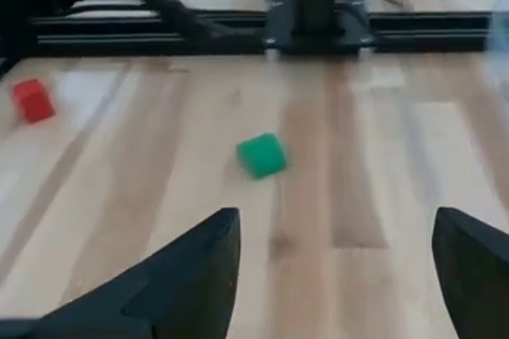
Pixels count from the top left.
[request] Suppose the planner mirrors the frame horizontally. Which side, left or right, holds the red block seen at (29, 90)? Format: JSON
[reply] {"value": "right"}
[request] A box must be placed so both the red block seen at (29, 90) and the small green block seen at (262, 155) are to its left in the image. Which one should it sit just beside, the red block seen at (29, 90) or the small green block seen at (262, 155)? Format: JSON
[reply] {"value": "the small green block"}
